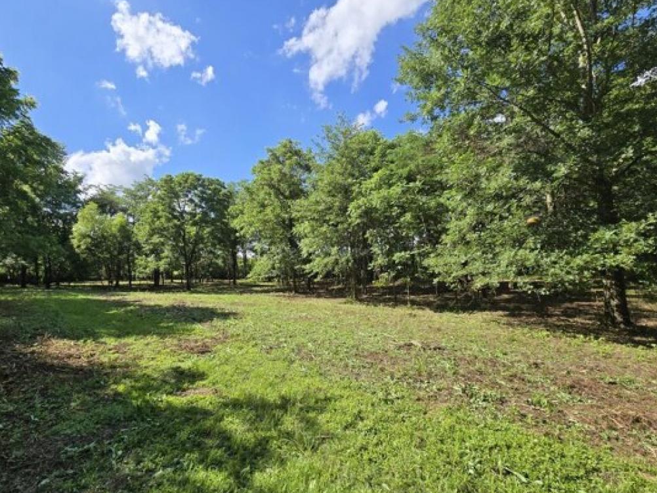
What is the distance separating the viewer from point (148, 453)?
298 cm

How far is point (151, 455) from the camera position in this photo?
9.72ft

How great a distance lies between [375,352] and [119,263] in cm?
3751

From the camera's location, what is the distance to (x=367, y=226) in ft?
58.2

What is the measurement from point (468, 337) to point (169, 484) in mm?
7770

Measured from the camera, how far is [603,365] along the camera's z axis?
6213 mm

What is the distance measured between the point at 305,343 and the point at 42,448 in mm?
5051

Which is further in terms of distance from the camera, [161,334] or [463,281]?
[463,281]

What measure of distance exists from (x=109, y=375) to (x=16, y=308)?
385 inches

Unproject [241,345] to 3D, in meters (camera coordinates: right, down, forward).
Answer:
(-2.07, 2.34, 7.11)

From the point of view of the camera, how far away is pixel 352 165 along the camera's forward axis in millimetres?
18516

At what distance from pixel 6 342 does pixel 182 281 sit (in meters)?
39.4

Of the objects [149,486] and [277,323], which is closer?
[149,486]

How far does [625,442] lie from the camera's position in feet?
11.7

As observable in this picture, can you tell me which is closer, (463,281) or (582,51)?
(582,51)

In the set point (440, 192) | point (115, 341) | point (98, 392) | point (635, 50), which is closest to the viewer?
point (98, 392)

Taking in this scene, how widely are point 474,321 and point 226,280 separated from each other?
42288 mm

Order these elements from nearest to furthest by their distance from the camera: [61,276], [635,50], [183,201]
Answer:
[635,50] < [183,201] < [61,276]

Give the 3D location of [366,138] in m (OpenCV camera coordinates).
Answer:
(2.09, -6.13, 18.55)

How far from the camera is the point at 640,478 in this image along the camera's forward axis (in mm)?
2963

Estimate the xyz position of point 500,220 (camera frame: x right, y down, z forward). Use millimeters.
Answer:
(5393, -792, 10360)

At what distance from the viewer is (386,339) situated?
796cm

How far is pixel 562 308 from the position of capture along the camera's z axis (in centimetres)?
1319
